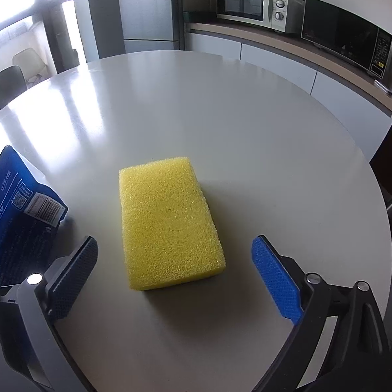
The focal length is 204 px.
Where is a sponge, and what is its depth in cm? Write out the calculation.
Position in the image: (169, 222)
Endpoints: (122, 232), (210, 212)
Span in pixels = sqrt((210 - 122)^2 + (232 - 212)^2) = 90 px
Actual span ≈ 5.8 cm
Distance from the camera = focal length * actual span / span in pixels = 204 * 5.8 / 90 = 13.1 cm
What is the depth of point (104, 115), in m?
0.27
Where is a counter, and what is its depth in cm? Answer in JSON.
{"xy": [242, 123], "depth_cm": 23.7}
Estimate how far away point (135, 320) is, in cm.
10.9
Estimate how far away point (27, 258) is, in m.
0.12
